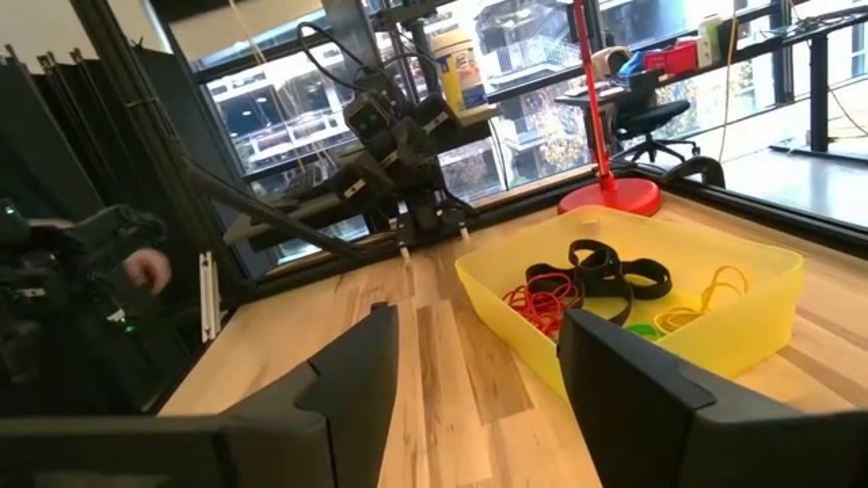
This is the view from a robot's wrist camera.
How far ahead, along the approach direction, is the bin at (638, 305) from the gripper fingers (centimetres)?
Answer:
~27.2 centimetres
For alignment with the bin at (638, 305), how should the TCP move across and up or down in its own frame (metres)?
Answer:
Right by 0.172 metres, down by 0.142 metres
